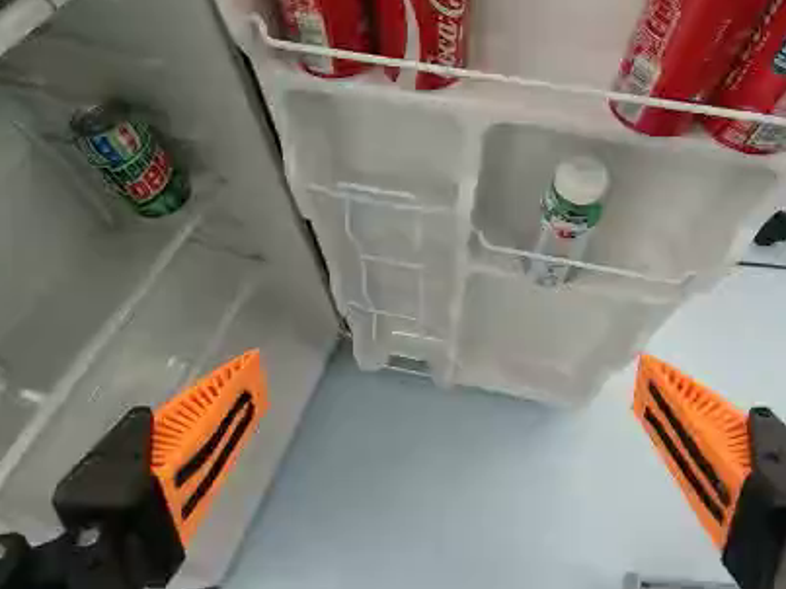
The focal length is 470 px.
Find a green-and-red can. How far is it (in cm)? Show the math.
Position in the image: (121, 147)
Endpoints: (106, 178), (157, 136)
Size in pixels = sqrt((157 - 106)^2 + (178 - 136)^2) = 66 px
True size: about 6.2 cm
Depth = focal length * true size / size in pixels = 470 * 6.2 / 66 = 44.2 cm
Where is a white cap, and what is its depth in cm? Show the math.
Position in the image: (580, 178)
Endpoints: (554, 181), (607, 181)
Size in pixels = 607 - 554 = 53 px
True size: about 3.9 cm
Depth = focal length * true size / size in pixels = 470 * 3.9 / 53 = 34.6 cm
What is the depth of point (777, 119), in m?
0.255
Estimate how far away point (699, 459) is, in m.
0.135
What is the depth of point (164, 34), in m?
0.378
